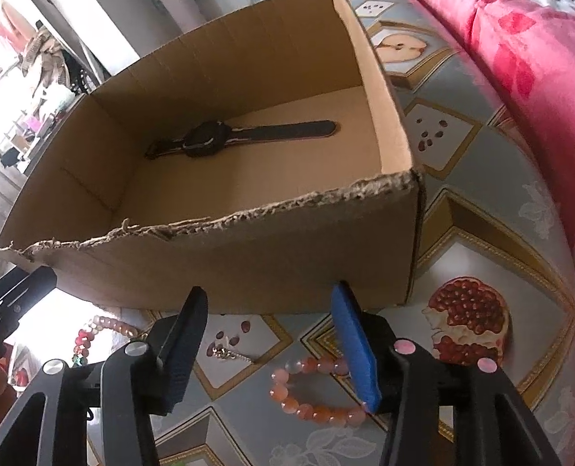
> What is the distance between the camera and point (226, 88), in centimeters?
26.6 centimeters
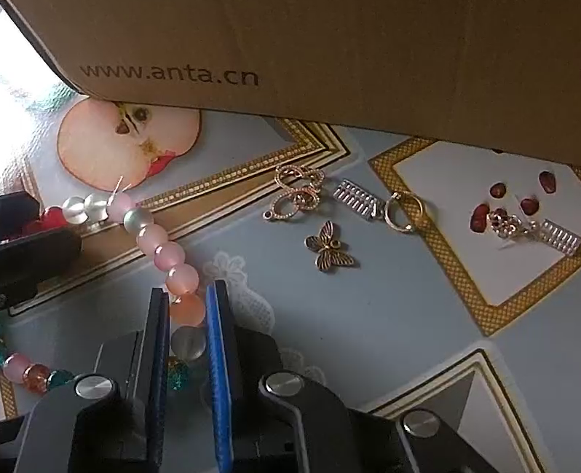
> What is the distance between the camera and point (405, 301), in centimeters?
12.3 centimeters
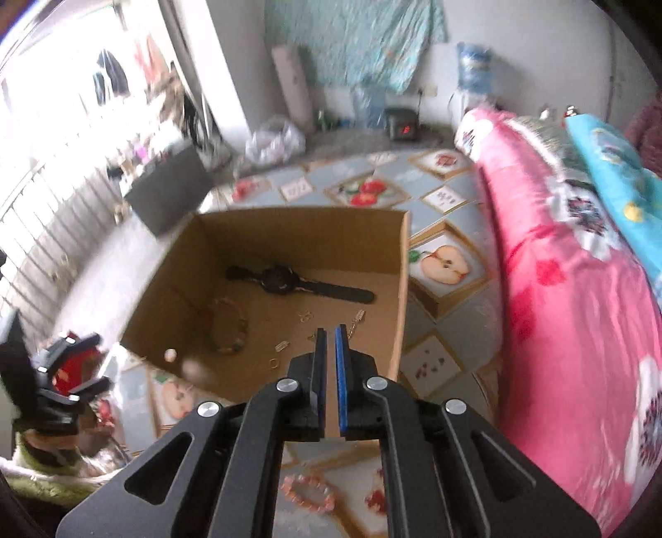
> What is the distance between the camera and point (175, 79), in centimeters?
128.9 centimeters
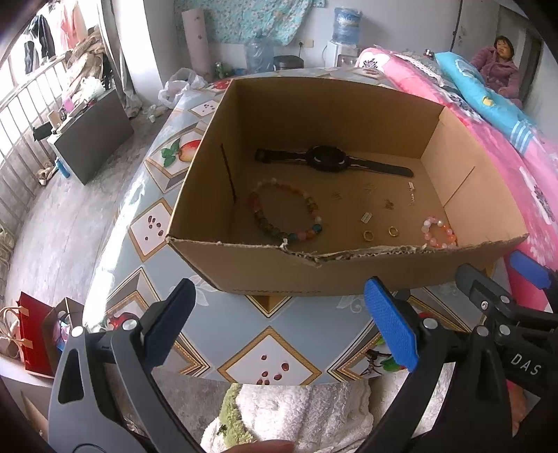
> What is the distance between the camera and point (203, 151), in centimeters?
14.5 centimeters
